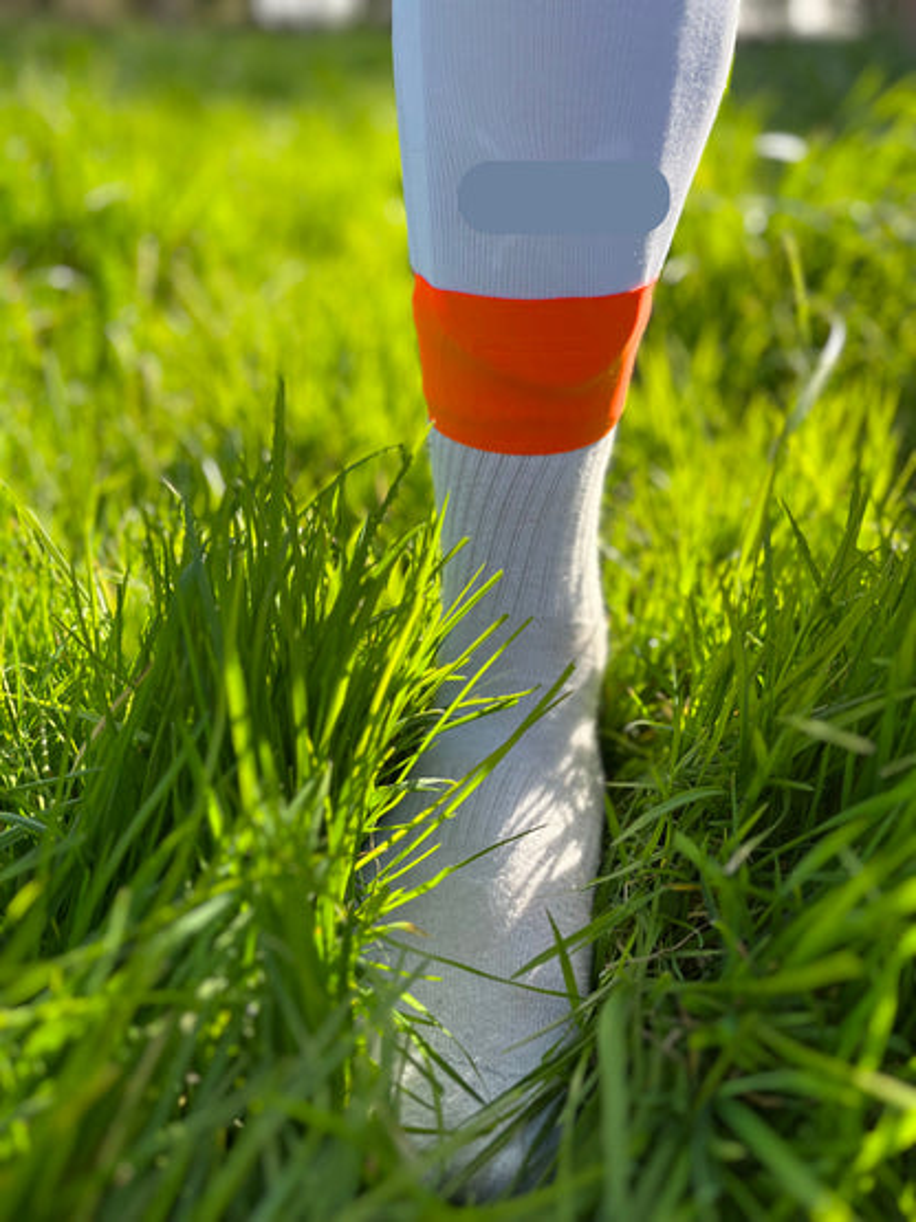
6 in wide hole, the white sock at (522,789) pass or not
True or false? true
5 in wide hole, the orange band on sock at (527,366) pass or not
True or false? true
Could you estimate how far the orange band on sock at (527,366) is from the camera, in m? 0.704
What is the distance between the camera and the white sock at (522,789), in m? 0.746
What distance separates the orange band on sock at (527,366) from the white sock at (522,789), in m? 0.185
